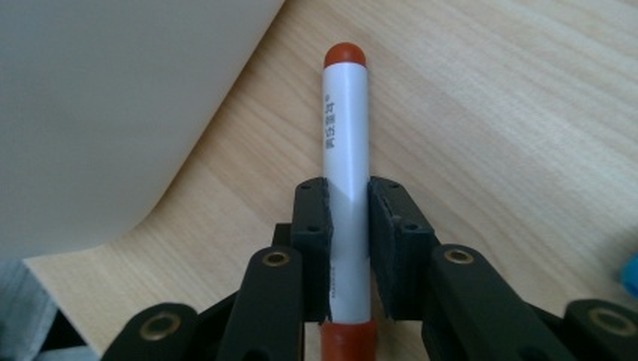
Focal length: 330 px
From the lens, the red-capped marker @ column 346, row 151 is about 0.088 m away.
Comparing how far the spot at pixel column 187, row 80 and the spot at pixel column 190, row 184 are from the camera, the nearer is the spot at pixel column 187, row 80.
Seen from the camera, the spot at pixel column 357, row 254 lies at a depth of 0.085 m.
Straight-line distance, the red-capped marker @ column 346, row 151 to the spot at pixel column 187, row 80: 0.051 m.
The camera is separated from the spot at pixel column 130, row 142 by 0.073 m.
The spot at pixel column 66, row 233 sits 0.092 m from the camera.
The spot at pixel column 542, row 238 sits 0.101 m from the camera.
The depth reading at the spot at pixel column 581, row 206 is 0.101 m.
